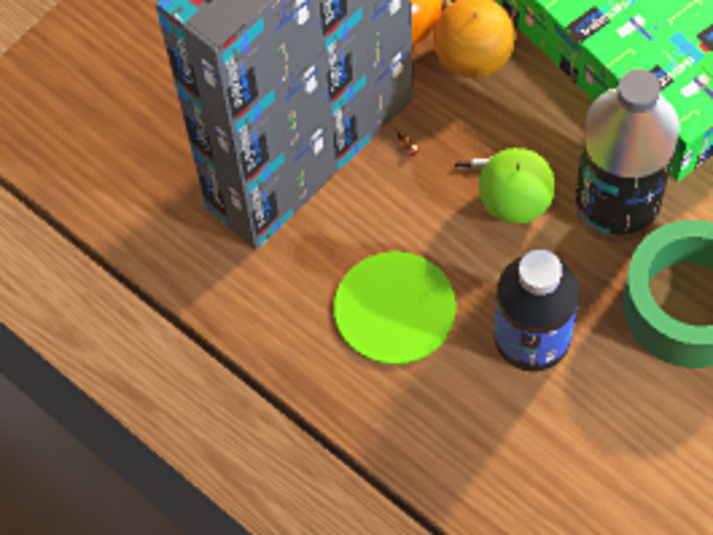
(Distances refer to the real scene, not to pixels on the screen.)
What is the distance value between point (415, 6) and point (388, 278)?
231mm

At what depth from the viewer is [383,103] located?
1472 mm

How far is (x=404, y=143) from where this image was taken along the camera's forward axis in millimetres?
1492

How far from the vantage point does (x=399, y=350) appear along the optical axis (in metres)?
1.415

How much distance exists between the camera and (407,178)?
148.5 cm

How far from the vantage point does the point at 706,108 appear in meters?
1.428

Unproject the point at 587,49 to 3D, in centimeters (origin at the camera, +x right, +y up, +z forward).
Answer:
(18.9, 17.8, 145.6)

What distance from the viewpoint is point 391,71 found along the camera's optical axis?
4.728 feet

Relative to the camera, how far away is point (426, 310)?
142.8 centimetres

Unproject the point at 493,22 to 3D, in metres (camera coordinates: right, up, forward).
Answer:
(0.114, 0.203, 1.475)

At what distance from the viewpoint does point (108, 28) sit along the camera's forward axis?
1.561m
